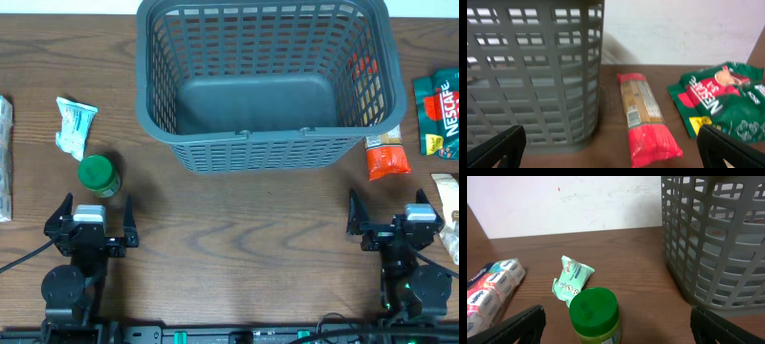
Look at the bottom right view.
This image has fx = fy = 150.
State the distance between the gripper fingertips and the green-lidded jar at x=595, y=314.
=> My estimate: 109 millimetres.
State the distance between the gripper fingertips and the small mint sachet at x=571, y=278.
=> My estimate: 241 millimetres.
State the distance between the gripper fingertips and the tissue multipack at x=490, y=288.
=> My estimate: 318 millimetres.
